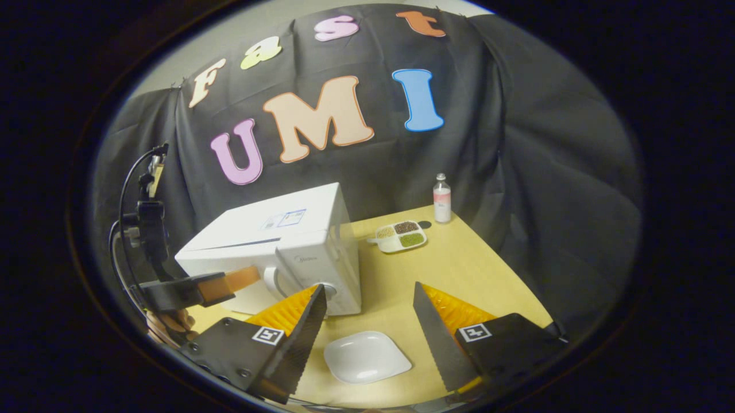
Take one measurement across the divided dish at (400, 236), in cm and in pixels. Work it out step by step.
Real size ≈ 16.5 cm
Edges: (374, 243), (423, 231)
Size in pixels = sqrt((423 - 374)^2 + (243 - 231)^2) = 50 px
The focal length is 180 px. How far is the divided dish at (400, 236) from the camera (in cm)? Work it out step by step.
Distance = focal length * real size / size in pixels = 180 * 16.5 / 50 = 59.4 cm
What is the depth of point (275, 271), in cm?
24.5
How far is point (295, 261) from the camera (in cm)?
25.1
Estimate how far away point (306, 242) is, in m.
0.24
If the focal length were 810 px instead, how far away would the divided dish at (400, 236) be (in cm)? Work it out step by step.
Distance = focal length * real size / size in pixels = 810 * 16.5 / 50 = 267.3 cm
